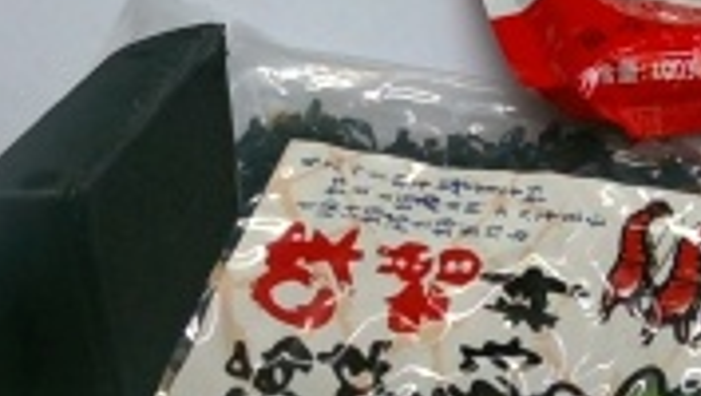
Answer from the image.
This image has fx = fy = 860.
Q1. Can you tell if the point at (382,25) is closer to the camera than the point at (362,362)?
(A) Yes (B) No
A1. B

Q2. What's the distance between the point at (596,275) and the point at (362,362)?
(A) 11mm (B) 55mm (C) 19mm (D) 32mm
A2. B

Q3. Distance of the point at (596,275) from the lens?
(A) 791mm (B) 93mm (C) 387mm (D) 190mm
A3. D

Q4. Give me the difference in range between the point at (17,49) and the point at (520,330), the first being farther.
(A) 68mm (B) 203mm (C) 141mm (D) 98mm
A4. D

